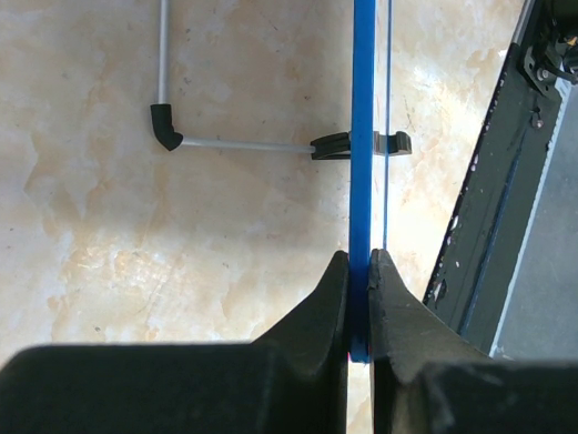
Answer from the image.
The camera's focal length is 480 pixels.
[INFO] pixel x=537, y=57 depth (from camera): 48.3 cm
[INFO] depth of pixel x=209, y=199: 29.8 cm
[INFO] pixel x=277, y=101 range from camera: 31.7 cm
